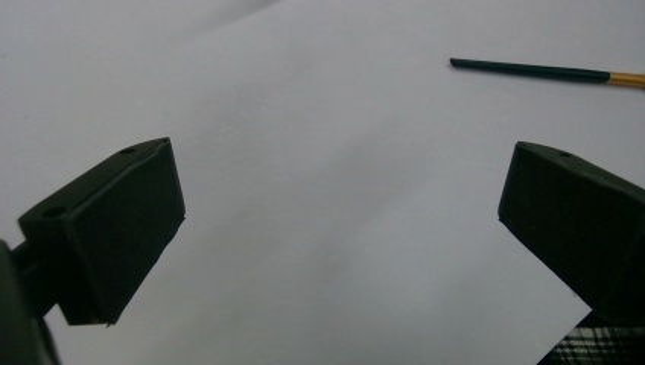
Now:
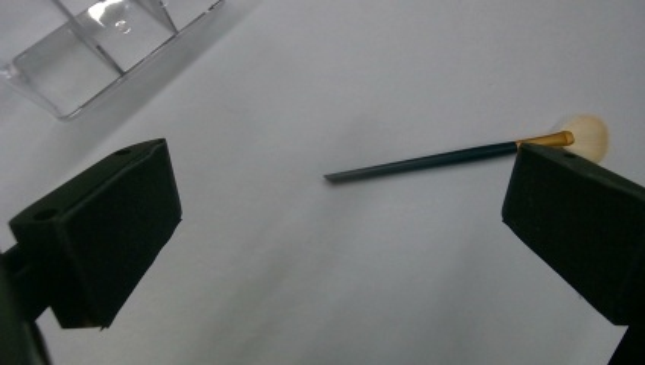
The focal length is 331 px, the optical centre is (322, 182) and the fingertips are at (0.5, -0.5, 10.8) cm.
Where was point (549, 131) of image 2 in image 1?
[641, 73]
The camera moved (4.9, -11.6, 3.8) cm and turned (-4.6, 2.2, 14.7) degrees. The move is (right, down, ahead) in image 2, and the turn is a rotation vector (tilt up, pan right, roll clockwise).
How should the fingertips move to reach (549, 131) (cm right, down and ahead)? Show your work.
In image 1: (641, 73)
Lens distortion: small
Without the rotation = (641, 73) rotated by (4.6, -2.2, -14.7) degrees = (588, -30)
Disparity in y = -30 - 131 = -161 px
Pixels from centre = -30 - 182 = -212 px
Depth = (focal length * move down - pixels from centre * move ahead) / disparity = (331 * (-11.6) - (-212) * 3.8) / (-161) = (-3839.6 - (-805.6)) / (-161) = -3034 / (-161) = 18.8 cm
Right of the camera = (x - centre x) * depth / focal length = (549 - 322) * 18.8 / 331 = 12.9 cm
Down from the camera = (y - centre y) * depth / focal length = (131 - 182) * 18.8 / 331 = -2.9 cm
From the fingertips = (right, down, depth) - fingertips = (12.9, -2.9, 18.8) - (0.5, -0.5, 10.8) = (12.4, -2.4, 8.0) cm
Would closing now pinch that exact spot? no
